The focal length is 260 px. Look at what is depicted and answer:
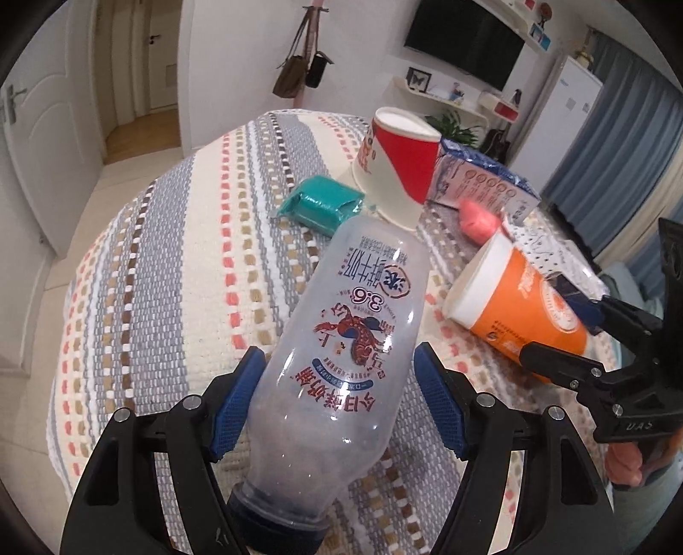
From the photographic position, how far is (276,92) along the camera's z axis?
1.044 metres

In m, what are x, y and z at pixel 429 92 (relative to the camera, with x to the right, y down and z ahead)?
(0.655, -1.436, 1.524)

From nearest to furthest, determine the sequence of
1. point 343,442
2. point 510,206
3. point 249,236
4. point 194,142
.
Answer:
point 343,442, point 249,236, point 510,206, point 194,142

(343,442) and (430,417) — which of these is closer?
(343,442)

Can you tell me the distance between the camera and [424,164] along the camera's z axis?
0.530ft

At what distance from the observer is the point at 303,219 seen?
17.1 centimetres

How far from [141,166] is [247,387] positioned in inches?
79.86

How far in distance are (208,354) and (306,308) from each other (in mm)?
63

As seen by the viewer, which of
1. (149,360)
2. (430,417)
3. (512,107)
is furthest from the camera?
(512,107)

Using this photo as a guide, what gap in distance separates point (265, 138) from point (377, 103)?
175.3cm

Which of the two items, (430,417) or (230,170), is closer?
(430,417)

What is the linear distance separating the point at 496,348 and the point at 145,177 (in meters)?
1.915

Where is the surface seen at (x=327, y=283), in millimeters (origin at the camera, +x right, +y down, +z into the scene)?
(-6, 0, 109)

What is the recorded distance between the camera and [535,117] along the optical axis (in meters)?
1.661

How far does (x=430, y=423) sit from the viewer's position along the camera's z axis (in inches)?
4.97

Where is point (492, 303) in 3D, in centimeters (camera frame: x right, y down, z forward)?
(8.7, 1.2, 13.5)

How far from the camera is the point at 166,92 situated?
5.833 ft

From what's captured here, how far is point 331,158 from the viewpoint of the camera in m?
0.241

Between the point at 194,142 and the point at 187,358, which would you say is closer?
the point at 187,358

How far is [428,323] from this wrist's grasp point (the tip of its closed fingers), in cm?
6.5

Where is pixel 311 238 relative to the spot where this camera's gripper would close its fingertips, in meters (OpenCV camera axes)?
(-0.021, -0.065, 0.048)

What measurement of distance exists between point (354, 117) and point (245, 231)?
0.879 feet

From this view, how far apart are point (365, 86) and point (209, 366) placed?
1889 millimetres

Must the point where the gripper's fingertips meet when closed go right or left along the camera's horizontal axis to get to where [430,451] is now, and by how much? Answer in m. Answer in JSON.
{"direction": "right", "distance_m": 0.048}

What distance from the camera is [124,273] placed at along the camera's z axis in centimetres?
12.7

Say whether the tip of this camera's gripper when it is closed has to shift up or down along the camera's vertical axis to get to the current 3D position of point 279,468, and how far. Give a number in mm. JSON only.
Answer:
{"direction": "down", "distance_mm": 33}

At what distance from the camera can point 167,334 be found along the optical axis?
11.8cm
